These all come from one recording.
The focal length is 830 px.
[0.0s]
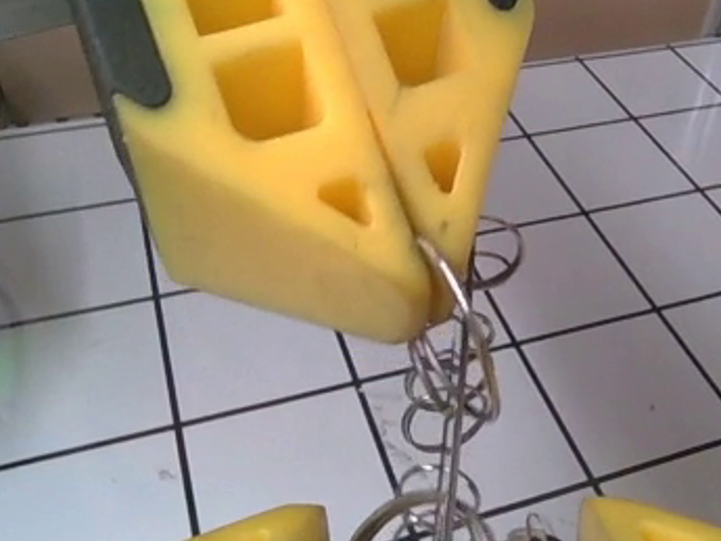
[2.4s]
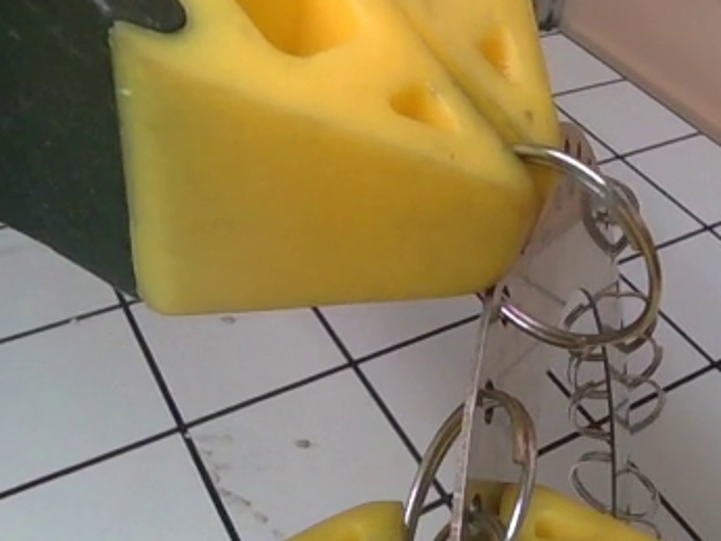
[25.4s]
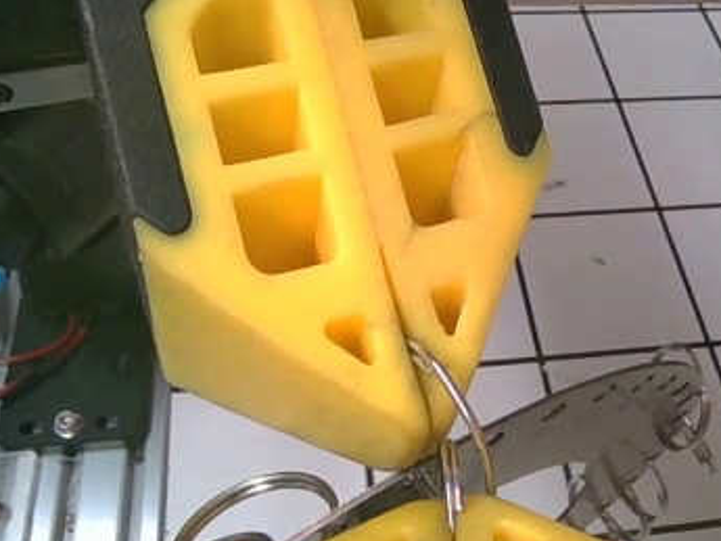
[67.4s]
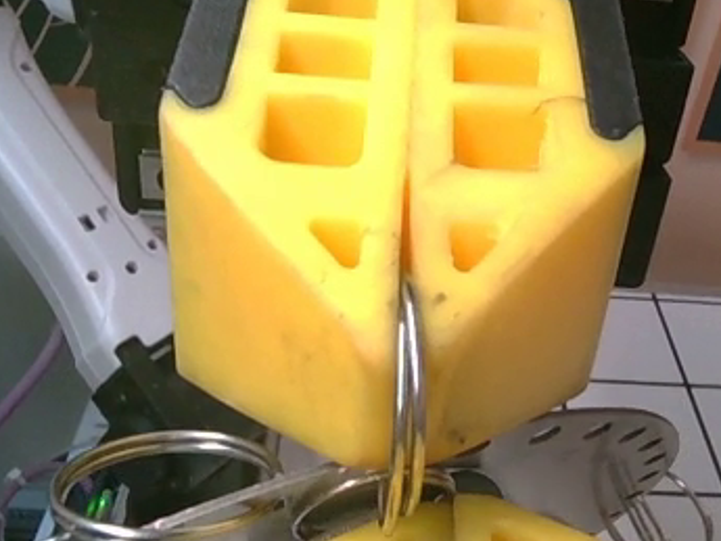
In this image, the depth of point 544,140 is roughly 8.6 centimeters.
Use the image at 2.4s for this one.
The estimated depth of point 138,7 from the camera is 6.4 centimeters.
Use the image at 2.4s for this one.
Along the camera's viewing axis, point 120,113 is 7.0 centimeters out.
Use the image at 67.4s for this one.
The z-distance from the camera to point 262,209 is 7.6 centimeters.
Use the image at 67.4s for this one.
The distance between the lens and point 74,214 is 40.6 centimeters.
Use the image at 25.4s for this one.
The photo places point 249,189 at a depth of 9.3 centimeters.
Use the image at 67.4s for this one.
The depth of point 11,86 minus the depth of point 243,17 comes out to 31.6 centimeters.
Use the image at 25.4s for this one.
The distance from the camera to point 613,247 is 49.8 centimeters.
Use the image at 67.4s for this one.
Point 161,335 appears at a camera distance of 40.8 centimeters.
